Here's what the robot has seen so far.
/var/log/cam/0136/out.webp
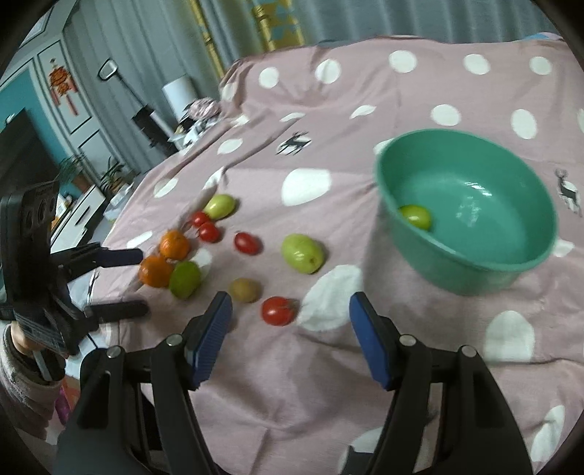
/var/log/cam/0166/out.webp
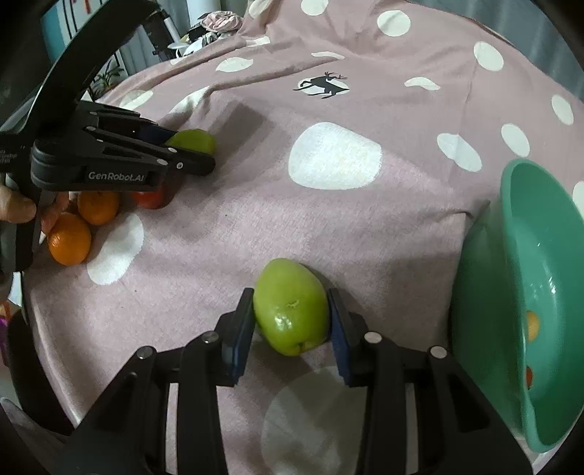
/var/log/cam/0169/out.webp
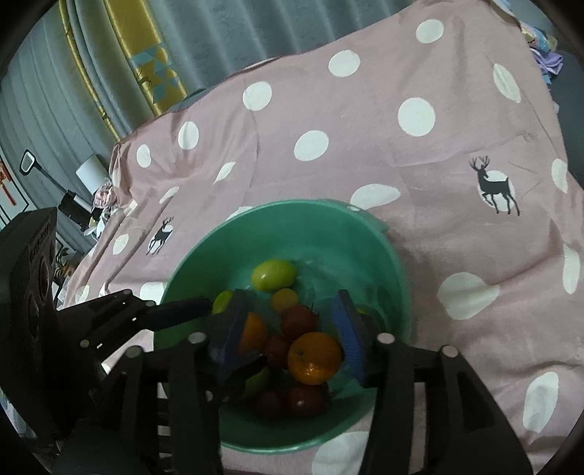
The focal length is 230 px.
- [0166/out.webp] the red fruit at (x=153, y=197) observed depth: 0.15 meters
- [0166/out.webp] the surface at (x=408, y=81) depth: 0.28 meters
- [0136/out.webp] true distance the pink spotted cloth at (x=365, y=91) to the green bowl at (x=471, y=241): 0.46 meters
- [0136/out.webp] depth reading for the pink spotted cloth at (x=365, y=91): 0.45 meters
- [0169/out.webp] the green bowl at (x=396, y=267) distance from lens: 0.13 meters
